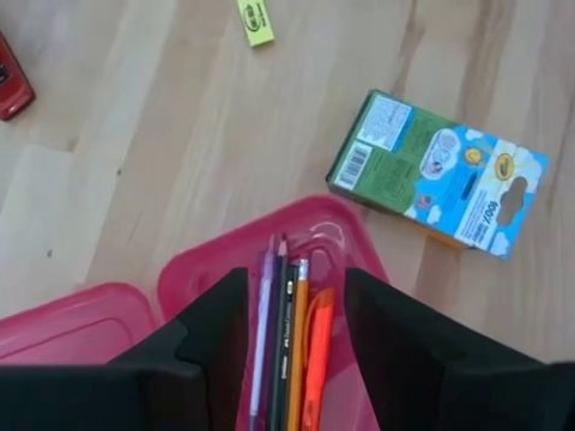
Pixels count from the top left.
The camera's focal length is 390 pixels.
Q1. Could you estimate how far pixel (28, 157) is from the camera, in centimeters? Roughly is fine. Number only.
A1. 31

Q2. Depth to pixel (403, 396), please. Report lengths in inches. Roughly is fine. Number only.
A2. 3

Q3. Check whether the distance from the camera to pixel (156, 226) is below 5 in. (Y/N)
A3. N

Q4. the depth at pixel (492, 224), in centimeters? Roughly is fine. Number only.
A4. 24

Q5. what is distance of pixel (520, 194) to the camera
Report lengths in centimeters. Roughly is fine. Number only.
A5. 24

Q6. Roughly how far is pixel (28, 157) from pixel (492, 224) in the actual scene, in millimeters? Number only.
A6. 352

